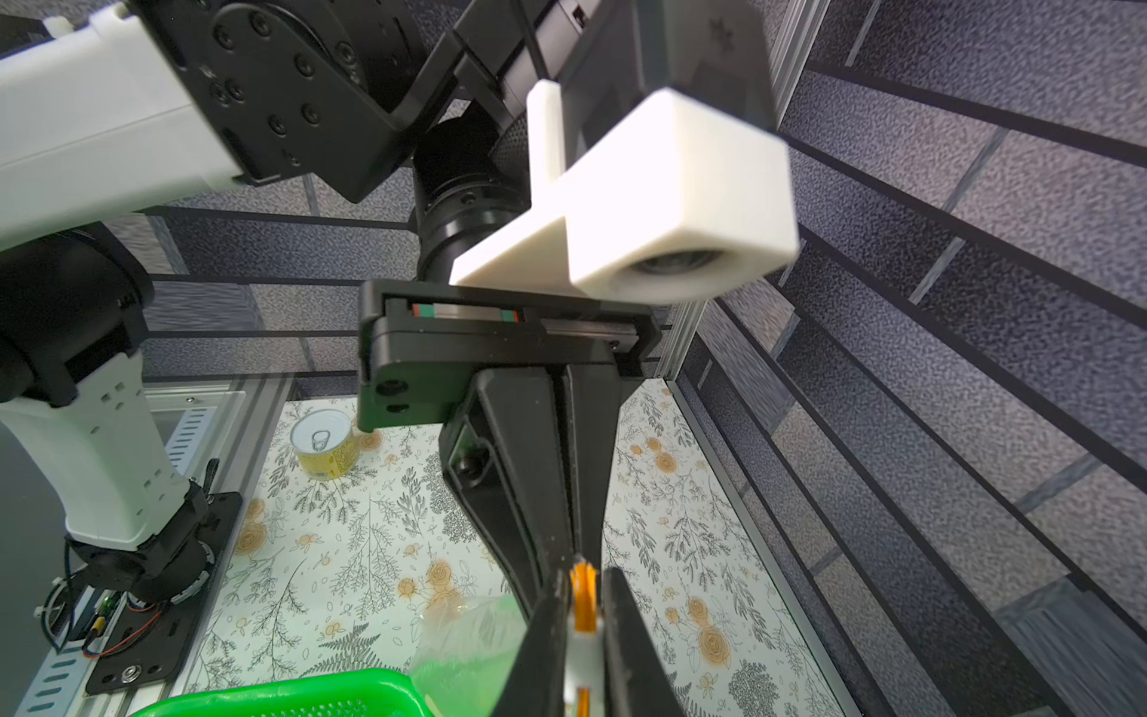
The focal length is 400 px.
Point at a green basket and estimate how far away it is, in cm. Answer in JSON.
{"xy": [368, 693], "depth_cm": 35.5}
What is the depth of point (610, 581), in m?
0.089
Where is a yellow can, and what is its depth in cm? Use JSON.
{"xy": [324, 444], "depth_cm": 55.0}
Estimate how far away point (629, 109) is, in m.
0.068
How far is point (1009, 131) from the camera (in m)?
0.365
